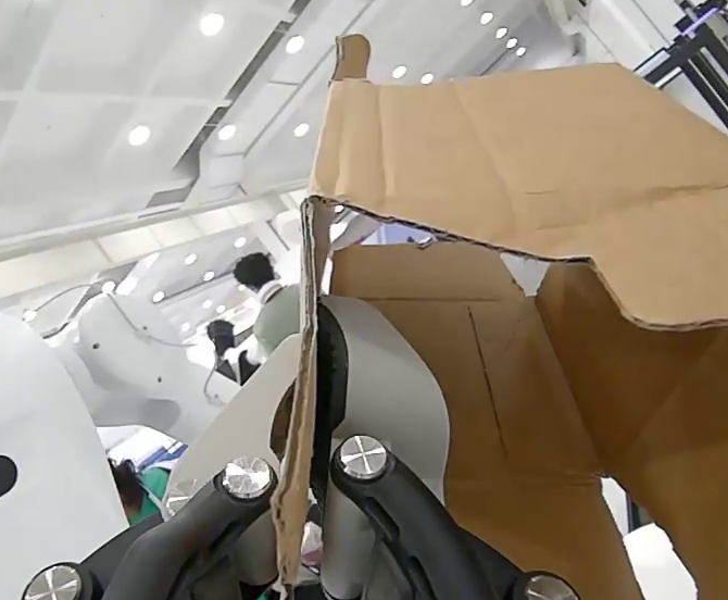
For the surface at (9,409) and the surface at (670,60), which is farther from the camera?
surface at (670,60)
Which is the more faraway one, the surface at (540,26) or the surface at (47,497)?
surface at (540,26)
Is the surface at (525,27) nearer the camera than the surface at (51,373), or is it the reverse?
surface at (51,373)
